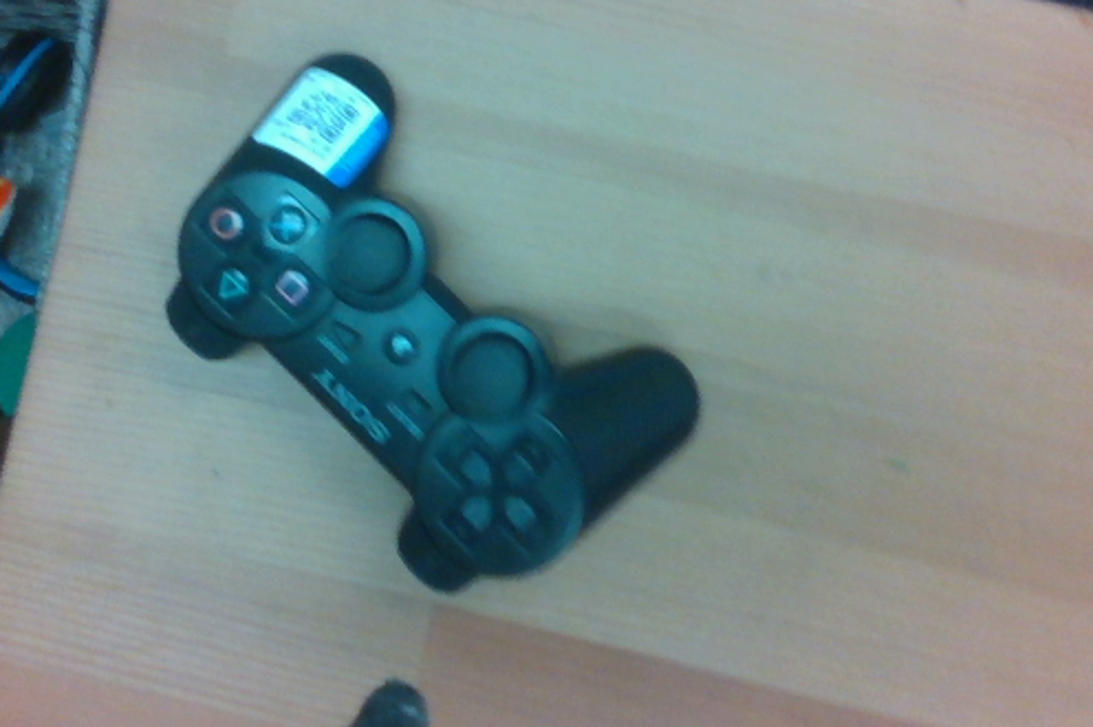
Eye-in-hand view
Tell me the width of the white sticker located at (325,122) in the real world. Answer in m.

0.031 m

Please give distance of the gamepad located at (510,448) from the white sticker located at (325,122). Answer in m.

0.105 m

